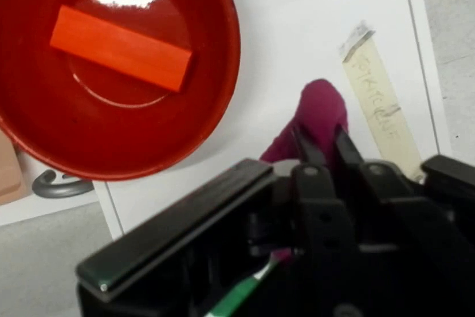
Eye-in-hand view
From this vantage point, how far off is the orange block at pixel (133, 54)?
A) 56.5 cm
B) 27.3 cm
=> B
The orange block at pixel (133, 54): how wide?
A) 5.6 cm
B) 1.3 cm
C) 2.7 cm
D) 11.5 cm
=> C
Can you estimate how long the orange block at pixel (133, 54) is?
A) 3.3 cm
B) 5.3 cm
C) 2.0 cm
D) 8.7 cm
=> D
